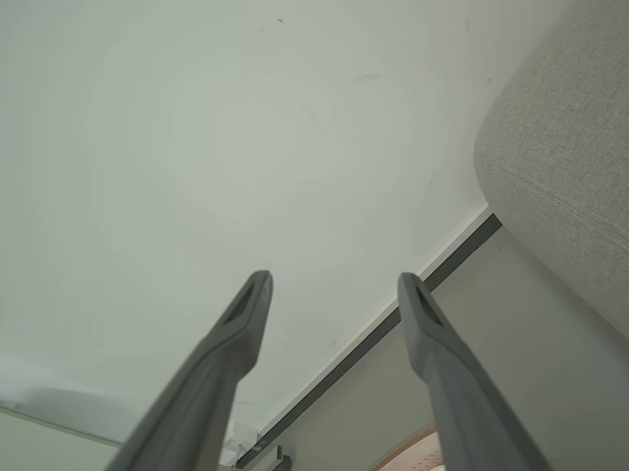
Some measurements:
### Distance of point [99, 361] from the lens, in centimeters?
Roughly 85.4cm

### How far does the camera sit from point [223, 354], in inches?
Roughly 3.0in

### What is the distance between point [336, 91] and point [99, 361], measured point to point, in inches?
Roughly 35.2in

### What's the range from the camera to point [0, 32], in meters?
Roughly 0.510m

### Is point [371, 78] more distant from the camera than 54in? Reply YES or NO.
NO

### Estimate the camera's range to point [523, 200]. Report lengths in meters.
Roughly 0.289m

